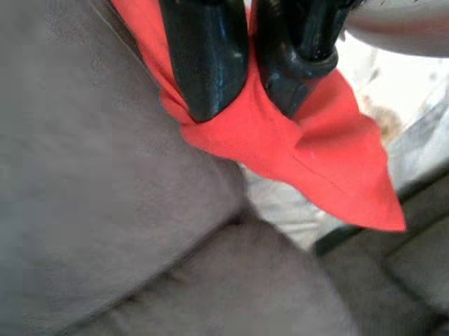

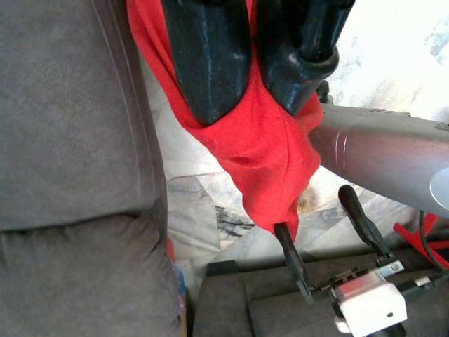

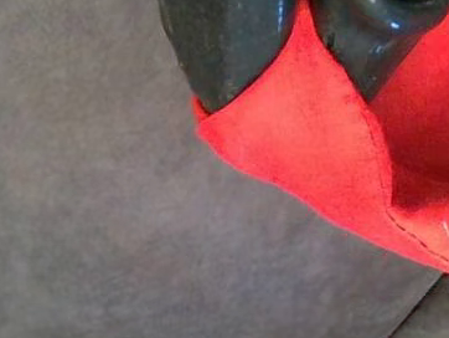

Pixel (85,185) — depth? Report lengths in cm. 39.1
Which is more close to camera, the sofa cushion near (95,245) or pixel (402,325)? sofa cushion near (95,245)
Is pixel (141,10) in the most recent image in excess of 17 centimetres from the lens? yep
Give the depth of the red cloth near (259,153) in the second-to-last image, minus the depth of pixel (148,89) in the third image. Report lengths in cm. -28.0
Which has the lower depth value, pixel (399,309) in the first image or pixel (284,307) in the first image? pixel (284,307) in the first image
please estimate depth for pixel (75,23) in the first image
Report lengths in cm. 25.5
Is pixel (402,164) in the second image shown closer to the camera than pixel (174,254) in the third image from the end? yep
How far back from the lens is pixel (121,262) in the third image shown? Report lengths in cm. 43.6
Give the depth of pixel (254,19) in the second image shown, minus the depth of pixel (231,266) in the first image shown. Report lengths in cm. -30.4
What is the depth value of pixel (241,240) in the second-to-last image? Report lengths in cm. 119.5
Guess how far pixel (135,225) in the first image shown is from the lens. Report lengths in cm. 34.3
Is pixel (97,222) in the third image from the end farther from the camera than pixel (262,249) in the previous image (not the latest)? nope
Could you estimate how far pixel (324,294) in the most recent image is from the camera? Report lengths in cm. 48.5
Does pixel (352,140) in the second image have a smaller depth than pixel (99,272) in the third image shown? yep
